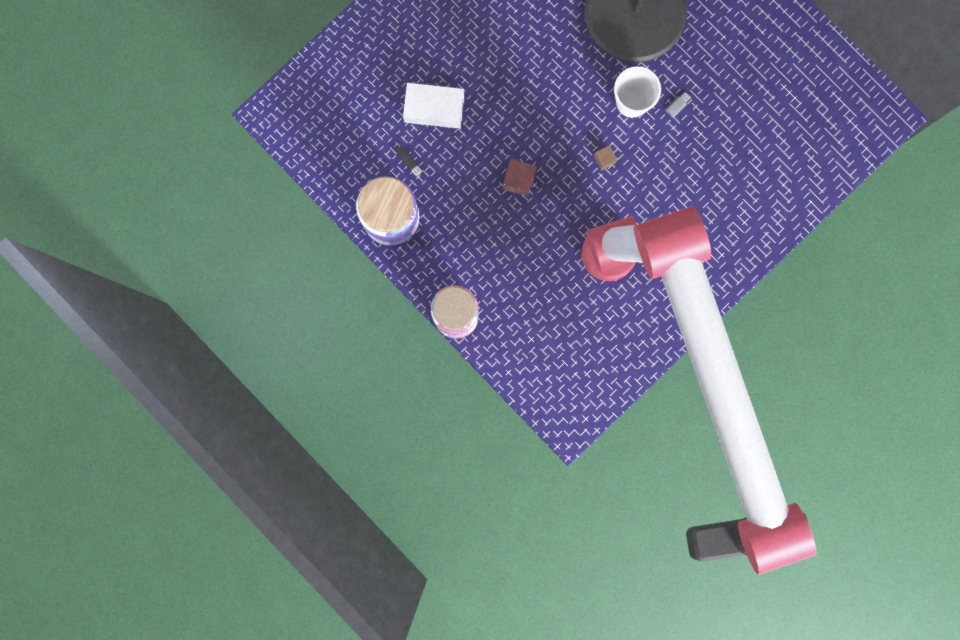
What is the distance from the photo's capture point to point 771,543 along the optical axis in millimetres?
1597

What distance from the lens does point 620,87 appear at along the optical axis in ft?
7.084

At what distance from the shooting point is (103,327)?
6.522 feet

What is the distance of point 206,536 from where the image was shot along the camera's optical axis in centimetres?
285.0

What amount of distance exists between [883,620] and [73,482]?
64.64 inches

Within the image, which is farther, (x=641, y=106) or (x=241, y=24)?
(x=241, y=24)

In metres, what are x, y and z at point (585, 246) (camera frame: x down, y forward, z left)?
(-0.110, 2.141, -0.159)

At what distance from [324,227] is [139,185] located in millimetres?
388

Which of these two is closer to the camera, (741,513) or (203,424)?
(203,424)

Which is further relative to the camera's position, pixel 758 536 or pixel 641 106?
pixel 641 106

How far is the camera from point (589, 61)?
219.7 cm

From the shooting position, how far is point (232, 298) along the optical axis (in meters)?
2.887

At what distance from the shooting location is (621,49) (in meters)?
2.180

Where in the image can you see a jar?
(455, 311)

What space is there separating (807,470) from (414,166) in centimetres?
115.3

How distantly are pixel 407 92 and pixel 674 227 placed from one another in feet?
2.314

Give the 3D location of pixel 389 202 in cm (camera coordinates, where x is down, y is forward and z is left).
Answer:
(-16.8, 204.3, 13.0)

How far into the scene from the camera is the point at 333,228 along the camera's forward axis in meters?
2.898
